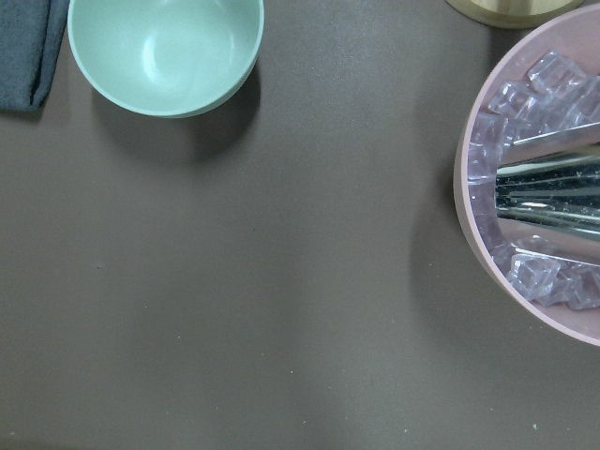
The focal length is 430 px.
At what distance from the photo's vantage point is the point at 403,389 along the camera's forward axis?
1.098 feet

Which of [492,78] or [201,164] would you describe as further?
[201,164]

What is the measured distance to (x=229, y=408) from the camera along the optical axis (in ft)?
1.107

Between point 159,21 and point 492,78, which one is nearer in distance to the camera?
point 492,78

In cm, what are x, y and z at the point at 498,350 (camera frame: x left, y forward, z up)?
(-15.2, 33.4, -9.8)

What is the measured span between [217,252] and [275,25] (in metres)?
0.189

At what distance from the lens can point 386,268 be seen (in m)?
0.340

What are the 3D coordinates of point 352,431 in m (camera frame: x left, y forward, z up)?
(-0.039, 0.334, -0.161)

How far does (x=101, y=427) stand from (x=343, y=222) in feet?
0.818

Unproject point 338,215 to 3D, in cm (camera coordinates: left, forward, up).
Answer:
(-3.0, 34.3, 0.7)

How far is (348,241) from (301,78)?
5.37 inches

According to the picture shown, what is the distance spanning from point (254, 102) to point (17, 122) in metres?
0.195

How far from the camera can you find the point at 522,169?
0.836 feet

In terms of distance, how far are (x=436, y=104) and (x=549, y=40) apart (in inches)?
3.70

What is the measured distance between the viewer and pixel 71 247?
0.347 m

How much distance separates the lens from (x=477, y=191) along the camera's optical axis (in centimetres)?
25.8

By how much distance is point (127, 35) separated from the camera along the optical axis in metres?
0.334

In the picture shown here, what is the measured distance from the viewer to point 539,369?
0.333 meters

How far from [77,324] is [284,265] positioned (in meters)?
0.171

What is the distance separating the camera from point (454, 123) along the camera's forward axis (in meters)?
0.344

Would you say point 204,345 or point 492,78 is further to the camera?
point 204,345
